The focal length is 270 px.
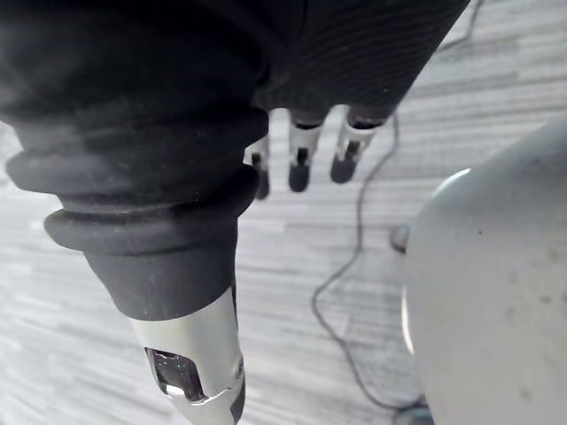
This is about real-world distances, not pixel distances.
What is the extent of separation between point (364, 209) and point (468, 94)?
0.926 feet

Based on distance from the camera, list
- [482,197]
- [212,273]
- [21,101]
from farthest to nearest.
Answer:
[482,197], [212,273], [21,101]

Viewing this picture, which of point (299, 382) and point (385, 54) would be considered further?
point (299, 382)

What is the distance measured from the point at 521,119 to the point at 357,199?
30.5 centimetres

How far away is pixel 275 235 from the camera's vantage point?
611 mm

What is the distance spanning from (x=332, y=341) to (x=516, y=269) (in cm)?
47.8

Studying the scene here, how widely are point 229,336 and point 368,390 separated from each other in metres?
0.55

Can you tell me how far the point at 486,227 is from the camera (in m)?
0.13

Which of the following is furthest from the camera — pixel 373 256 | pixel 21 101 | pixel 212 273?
pixel 373 256

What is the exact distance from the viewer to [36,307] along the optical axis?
91.8 centimetres

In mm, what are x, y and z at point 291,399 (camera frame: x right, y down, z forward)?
(32, 365, 551)

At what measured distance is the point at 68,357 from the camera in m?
0.83

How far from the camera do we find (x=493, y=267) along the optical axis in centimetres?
11.8

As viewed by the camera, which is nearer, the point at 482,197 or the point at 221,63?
the point at 221,63

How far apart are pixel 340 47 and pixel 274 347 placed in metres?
0.60

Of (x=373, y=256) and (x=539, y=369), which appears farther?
(x=373, y=256)

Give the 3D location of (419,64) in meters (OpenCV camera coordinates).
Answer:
(0.040, -0.044, 0.074)

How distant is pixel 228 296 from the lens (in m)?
0.07

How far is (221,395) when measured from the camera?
75 millimetres

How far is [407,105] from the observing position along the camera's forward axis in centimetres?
53.4

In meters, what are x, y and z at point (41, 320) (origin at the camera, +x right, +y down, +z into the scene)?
(-0.802, 0.330, 0.901)

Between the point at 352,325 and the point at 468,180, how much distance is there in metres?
0.42

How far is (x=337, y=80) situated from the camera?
7.3 centimetres
